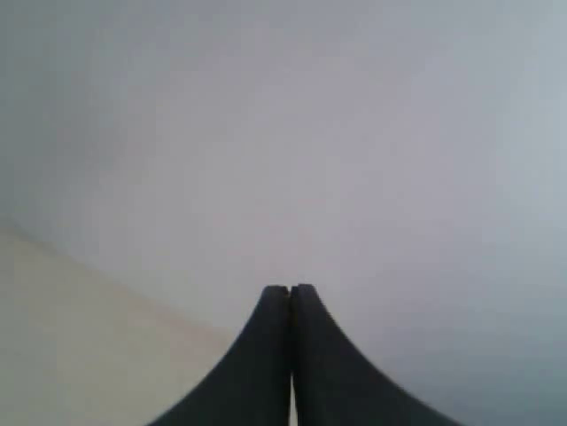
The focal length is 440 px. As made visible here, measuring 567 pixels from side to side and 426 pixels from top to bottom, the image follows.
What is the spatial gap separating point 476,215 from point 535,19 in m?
0.258

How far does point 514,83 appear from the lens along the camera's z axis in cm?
56.9

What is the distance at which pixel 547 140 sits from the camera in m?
0.590

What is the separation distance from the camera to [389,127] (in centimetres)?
59.7

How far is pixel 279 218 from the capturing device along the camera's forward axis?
65.3 cm

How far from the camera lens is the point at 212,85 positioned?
0.602 meters

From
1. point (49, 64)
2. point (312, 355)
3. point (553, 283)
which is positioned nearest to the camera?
point (312, 355)

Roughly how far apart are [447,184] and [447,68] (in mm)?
155

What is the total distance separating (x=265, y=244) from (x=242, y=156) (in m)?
0.139

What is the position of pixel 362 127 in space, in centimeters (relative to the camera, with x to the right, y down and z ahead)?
(11.2, -9.5, 60.6)

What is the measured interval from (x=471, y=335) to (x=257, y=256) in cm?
34.7

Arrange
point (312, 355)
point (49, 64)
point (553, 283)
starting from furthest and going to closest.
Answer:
point (553, 283)
point (49, 64)
point (312, 355)

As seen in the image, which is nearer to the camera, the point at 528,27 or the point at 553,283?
the point at 528,27

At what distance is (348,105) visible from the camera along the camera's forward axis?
1.984 ft

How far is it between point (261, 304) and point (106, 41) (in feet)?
1.892

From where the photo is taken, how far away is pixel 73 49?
0.582 meters

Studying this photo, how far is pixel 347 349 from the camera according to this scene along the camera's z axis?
0.274 ft

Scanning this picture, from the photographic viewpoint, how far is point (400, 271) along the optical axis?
2.145ft

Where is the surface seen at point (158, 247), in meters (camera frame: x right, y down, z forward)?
(-0.186, 0.077, 0.659)

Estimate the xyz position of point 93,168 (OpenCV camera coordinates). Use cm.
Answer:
(-26.7, -3.9, 62.3)

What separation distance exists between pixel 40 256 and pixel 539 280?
72.0 cm

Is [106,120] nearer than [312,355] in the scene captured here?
No

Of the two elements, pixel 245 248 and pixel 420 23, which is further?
pixel 245 248
